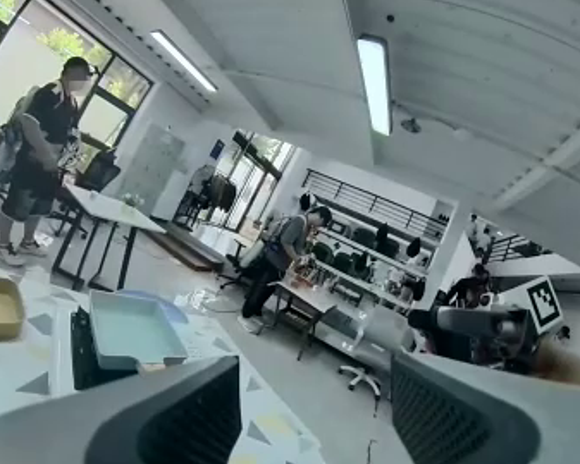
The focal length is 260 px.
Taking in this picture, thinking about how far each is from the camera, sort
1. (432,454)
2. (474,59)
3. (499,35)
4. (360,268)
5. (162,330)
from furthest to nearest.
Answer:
(360,268)
(474,59)
(499,35)
(162,330)
(432,454)

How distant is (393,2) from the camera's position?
1.306 meters

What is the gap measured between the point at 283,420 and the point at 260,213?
4.203 meters

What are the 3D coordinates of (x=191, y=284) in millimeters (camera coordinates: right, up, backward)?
(-1269, -674, -3252)

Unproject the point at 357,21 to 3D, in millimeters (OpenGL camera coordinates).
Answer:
(440, 1487, -1488)

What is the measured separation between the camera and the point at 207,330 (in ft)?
2.707

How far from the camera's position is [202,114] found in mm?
4791

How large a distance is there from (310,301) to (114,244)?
2.671 meters

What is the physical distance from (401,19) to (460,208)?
2593mm

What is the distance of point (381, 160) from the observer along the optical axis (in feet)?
11.956

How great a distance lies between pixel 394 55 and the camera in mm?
1779

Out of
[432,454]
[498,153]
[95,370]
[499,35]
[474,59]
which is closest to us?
[432,454]

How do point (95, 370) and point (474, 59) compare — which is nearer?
point (95, 370)

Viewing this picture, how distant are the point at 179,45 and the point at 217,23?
121.6cm

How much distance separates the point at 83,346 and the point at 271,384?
1885 millimetres

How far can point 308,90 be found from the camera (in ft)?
9.409

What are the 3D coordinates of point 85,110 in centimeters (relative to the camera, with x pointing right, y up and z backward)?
(-336.9, 195.1, -348.4)

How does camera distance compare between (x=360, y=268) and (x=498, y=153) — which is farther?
(x=360, y=268)

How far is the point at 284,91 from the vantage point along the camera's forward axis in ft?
10.428

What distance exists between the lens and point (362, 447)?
150.5cm

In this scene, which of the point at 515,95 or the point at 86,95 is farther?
the point at 86,95

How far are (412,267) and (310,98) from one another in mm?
2425

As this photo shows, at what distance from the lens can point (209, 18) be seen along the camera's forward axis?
231.3 centimetres
